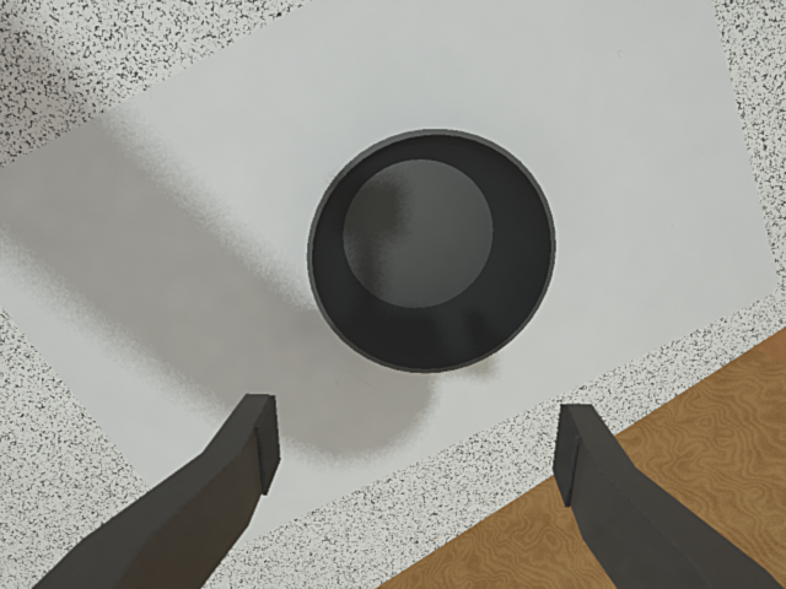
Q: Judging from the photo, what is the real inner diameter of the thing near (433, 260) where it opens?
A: 11.5 centimetres
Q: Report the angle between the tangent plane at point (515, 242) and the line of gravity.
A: 23°
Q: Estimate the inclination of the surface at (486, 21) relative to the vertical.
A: 90°
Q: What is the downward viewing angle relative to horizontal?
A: 71°
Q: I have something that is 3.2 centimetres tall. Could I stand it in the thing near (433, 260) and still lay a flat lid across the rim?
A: yes
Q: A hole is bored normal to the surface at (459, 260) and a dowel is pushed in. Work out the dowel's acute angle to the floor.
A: 90°
